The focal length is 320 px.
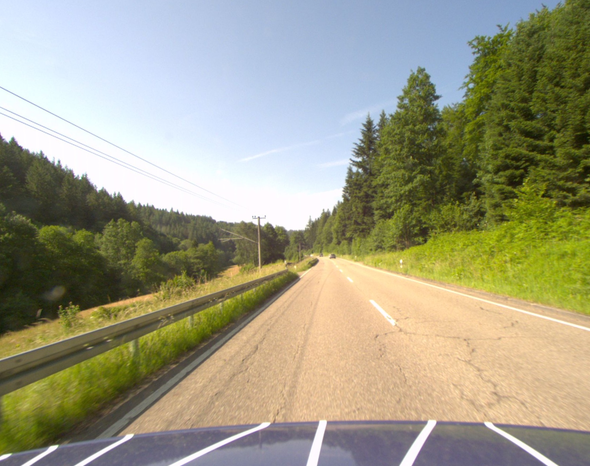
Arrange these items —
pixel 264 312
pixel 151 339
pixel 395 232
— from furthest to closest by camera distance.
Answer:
pixel 395 232 > pixel 264 312 > pixel 151 339

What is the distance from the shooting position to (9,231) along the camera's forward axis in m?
62.2

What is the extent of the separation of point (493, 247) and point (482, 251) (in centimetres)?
65

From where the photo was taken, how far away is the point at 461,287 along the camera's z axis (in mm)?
12617

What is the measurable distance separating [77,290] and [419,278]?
2923 inches

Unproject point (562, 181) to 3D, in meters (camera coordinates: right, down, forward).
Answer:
(21.68, -4.20, 24.51)

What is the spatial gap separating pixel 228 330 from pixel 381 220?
59.1 metres

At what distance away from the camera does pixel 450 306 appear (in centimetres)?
927

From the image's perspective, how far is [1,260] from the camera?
5486 cm

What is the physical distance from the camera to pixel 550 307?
24.4ft

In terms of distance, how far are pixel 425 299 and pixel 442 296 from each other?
937 millimetres

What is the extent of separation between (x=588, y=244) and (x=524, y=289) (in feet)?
7.26

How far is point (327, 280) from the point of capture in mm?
21245

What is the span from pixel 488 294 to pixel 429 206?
35.2 metres

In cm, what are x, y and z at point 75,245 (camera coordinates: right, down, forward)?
(-4367, 283, 6957)

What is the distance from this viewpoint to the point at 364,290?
1463cm

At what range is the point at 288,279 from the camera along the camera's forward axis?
64.4 feet

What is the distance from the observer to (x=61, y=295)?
213ft

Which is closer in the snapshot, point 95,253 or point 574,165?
point 574,165

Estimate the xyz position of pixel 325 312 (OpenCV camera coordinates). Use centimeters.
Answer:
(98, 237, 938)

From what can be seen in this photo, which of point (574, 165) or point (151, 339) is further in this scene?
point (574, 165)

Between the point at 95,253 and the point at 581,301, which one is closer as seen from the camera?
the point at 581,301

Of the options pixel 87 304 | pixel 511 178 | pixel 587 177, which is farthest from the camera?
pixel 87 304
